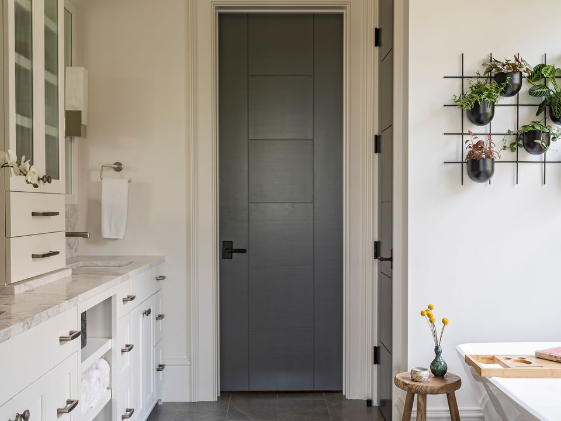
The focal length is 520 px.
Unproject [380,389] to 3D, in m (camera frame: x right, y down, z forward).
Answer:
(0.60, 1.08, 3.17)

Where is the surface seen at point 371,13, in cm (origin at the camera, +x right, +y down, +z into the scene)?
(56, -121, 324)

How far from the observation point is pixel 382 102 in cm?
308

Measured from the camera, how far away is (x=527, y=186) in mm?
2378

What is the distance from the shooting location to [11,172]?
6.28 ft

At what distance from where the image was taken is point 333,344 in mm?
3445

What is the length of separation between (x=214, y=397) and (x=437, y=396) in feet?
4.87

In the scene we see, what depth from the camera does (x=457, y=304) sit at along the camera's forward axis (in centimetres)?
238

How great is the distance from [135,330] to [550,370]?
1.86 meters

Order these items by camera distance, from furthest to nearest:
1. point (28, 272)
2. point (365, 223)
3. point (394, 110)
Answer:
1. point (365, 223)
2. point (394, 110)
3. point (28, 272)

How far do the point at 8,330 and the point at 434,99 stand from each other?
1.91 m

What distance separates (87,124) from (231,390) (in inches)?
76.2

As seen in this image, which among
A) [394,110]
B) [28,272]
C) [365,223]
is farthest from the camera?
[365,223]

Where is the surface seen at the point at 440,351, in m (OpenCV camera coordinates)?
(0.66, 0.59, 2.21)

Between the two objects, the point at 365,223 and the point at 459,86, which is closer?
the point at 459,86

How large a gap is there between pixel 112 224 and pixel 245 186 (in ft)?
2.84

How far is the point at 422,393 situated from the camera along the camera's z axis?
2120 millimetres

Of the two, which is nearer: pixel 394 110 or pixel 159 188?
pixel 394 110

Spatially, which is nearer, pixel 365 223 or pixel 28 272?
pixel 28 272

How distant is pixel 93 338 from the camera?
7.54 ft

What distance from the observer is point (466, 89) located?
2369 millimetres

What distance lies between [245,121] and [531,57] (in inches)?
67.0

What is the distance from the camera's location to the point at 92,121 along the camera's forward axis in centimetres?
328
